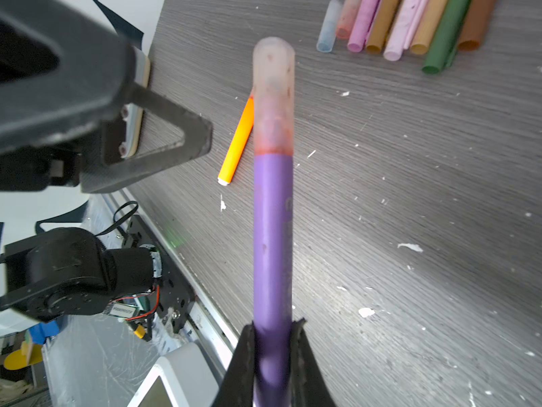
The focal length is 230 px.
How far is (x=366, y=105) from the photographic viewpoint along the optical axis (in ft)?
0.64

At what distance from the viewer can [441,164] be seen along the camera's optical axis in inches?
6.40

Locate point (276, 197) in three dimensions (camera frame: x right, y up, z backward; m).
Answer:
(0.002, 0.002, -0.078)

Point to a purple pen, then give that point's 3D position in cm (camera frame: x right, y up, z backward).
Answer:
[273, 229], at (0.1, -0.9, -7.9)

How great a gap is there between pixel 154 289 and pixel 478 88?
404 mm

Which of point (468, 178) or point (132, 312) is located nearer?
point (468, 178)

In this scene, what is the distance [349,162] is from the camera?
0.658ft

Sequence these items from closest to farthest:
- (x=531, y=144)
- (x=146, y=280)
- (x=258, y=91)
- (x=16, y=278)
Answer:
1. (x=258, y=91)
2. (x=531, y=144)
3. (x=16, y=278)
4. (x=146, y=280)

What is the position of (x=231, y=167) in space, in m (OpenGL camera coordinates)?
(-0.048, 0.040, -0.273)

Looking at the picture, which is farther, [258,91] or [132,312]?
[132,312]

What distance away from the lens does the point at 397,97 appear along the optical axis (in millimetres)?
182

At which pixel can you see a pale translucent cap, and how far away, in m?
(274, 95), 0.077 m

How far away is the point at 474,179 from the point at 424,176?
0.03 meters

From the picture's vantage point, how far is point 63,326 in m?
0.57

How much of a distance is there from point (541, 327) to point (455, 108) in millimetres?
137

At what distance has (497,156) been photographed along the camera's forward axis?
14.6cm

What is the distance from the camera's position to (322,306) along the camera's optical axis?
204 mm

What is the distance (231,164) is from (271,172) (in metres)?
0.20

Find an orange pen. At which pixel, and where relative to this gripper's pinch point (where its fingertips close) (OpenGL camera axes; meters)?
(237, 141), offset (-0.039, 0.119, -0.174)

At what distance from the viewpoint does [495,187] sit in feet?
0.48
